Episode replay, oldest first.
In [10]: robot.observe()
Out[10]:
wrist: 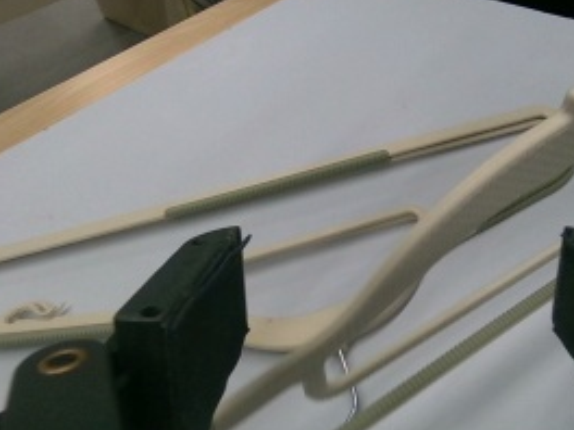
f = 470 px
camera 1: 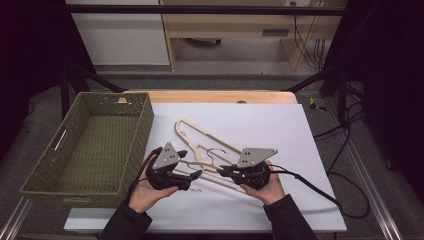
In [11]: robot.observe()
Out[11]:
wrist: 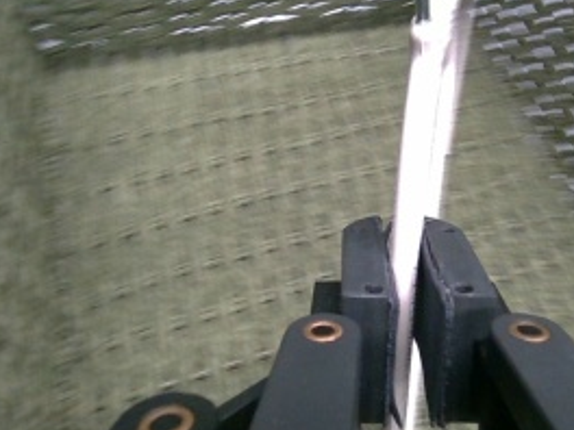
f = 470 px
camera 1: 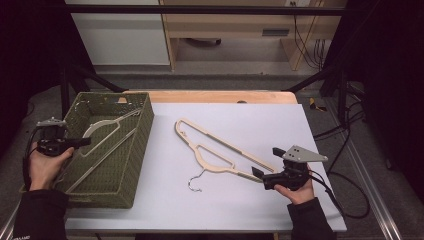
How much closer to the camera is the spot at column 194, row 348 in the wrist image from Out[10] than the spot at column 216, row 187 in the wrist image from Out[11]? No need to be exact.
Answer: 16 cm.
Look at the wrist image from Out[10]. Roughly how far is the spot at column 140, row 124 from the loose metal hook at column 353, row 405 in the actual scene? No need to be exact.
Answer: 28 cm.
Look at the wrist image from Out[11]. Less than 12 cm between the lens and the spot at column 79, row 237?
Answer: No.
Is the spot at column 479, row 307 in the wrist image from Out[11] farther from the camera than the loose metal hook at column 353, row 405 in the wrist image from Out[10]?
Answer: No.
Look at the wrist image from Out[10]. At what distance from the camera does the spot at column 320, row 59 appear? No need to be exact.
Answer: 43 cm.
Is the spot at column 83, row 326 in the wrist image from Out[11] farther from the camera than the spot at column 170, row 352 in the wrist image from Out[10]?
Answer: Yes.
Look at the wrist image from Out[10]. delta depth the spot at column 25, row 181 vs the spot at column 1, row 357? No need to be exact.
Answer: 10 cm.
